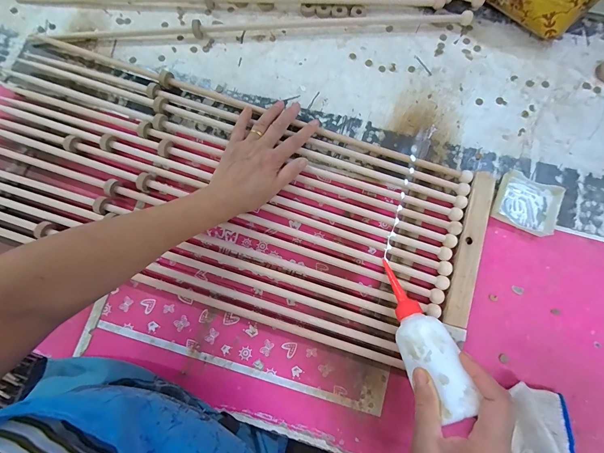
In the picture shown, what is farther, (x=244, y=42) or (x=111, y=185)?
(x=244, y=42)

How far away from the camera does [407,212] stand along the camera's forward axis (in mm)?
415

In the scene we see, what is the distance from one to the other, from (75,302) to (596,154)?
2.225 feet

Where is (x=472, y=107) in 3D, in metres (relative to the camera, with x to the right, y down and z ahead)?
(0.257, -0.180, 0.446)

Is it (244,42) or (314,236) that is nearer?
(314,236)

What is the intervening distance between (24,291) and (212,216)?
0.589 feet

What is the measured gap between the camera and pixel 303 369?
1.254ft

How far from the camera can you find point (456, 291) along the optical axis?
38.1 centimetres

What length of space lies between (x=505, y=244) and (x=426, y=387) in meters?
0.235

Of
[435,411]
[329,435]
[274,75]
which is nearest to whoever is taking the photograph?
[435,411]

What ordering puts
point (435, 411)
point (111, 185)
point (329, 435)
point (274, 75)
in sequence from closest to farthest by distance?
1. point (435, 411)
2. point (329, 435)
3. point (111, 185)
4. point (274, 75)

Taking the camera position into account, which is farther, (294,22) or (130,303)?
(294,22)

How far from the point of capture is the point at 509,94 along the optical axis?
0.448 metres

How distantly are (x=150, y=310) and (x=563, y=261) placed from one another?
56.4 cm

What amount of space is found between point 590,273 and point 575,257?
0.028 metres

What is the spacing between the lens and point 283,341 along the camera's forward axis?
0.389 metres

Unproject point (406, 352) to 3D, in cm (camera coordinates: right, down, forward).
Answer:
(11.3, 13.6, 31.9)

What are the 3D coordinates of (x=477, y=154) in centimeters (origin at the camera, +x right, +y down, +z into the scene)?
(25.8, -10.6, 43.3)

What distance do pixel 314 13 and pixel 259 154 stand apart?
27.4 centimetres

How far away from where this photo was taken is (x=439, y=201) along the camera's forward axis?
16.49 inches

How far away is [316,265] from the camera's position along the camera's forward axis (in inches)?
16.07

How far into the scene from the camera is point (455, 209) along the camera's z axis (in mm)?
404

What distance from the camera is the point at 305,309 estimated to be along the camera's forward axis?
0.397 m
